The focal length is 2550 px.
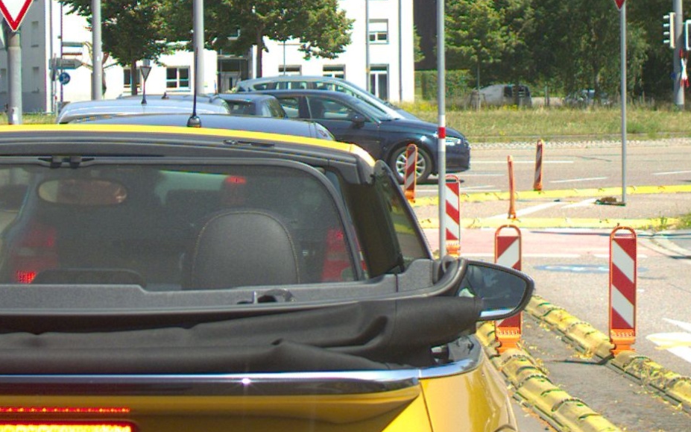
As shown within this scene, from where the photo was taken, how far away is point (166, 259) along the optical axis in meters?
4.61

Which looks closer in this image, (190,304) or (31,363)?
(31,363)

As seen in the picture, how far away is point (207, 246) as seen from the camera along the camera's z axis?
15.2 feet

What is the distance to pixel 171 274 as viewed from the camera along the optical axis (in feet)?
15.1

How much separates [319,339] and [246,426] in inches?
18.7

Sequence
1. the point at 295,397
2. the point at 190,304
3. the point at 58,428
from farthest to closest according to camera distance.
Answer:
the point at 190,304, the point at 295,397, the point at 58,428

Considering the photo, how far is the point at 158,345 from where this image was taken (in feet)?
12.5

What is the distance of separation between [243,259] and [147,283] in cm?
19

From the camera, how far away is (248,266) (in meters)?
4.62

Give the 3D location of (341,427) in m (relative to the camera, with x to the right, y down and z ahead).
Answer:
(-0.01, 0.29, 3.54)

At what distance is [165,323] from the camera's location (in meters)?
4.58

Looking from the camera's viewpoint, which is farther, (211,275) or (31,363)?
(211,275)

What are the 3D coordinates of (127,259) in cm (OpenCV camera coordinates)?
(-39, 8, 460)

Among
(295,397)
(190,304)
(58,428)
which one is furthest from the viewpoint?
(190,304)

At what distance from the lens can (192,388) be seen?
144 inches

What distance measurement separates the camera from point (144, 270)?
464cm

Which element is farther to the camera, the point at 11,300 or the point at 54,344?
the point at 11,300

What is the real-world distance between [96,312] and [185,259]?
189mm

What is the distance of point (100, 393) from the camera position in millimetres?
3641

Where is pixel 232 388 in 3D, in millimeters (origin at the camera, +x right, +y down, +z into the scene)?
(-164, 247, 3693)

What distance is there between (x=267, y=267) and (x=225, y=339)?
30.3 inches

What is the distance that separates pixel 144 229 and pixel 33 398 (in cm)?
111

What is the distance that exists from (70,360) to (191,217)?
0.96m
